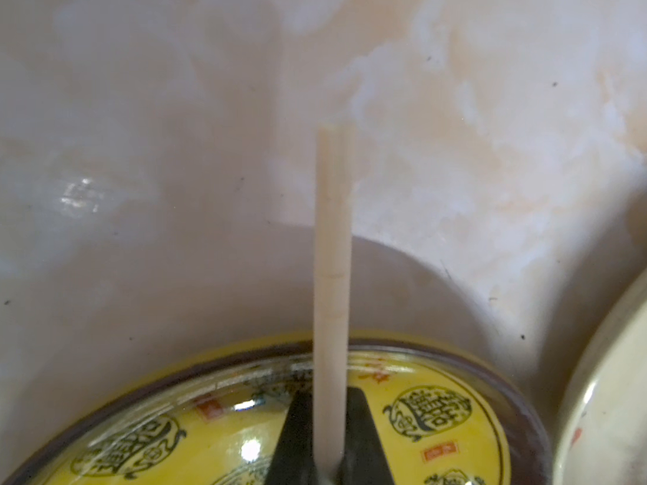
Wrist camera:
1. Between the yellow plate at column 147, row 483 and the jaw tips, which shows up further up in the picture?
In the picture, the jaw tips appear further up.
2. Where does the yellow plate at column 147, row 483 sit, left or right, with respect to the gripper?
The yellow plate at column 147, row 483? left.
